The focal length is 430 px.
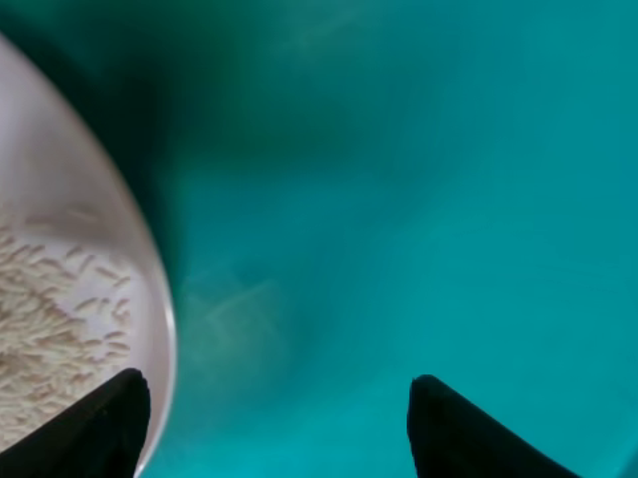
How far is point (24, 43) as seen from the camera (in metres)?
0.093

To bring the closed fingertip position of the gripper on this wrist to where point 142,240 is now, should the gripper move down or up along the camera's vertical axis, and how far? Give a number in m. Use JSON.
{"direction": "up", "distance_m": 0.034}

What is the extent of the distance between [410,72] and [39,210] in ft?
0.337

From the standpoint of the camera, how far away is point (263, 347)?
0.462 feet

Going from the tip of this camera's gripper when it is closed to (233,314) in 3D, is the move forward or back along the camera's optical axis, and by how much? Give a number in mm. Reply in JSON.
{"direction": "forward", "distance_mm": 38}

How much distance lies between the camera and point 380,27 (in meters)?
0.111

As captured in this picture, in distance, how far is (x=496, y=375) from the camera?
0.561 feet

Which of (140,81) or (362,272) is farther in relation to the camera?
(362,272)

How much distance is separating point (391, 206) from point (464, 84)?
0.127 ft

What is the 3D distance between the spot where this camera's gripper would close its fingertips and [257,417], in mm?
66

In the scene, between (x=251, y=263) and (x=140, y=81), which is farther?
(x=251, y=263)

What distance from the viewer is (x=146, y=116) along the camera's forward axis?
0.105 m

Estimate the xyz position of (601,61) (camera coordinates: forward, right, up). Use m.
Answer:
(0.130, 0.080, 0.051)

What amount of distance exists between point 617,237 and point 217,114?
0.462 ft

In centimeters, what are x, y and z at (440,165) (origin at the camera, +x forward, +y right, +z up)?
(13.1, 3.5, 2.2)

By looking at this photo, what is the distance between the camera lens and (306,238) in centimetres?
12.9

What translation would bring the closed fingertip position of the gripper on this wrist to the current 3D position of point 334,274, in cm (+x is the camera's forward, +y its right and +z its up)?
(4.2, 1.4, 2.3)

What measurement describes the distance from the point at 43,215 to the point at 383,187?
0.092 meters

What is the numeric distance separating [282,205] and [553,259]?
97mm

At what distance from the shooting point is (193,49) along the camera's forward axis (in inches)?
4.03

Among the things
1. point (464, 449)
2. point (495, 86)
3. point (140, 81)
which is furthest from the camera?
point (495, 86)

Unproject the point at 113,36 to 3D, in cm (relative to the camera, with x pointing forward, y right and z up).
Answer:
(9.7, -4.8, 4.8)

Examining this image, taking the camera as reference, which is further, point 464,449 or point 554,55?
point 554,55

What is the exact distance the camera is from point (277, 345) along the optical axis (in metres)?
0.142

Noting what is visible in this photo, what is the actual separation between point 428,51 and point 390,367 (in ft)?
0.340

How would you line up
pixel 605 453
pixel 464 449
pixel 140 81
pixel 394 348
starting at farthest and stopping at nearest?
1. pixel 605 453
2. pixel 394 348
3. pixel 140 81
4. pixel 464 449

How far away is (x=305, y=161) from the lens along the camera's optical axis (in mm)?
120
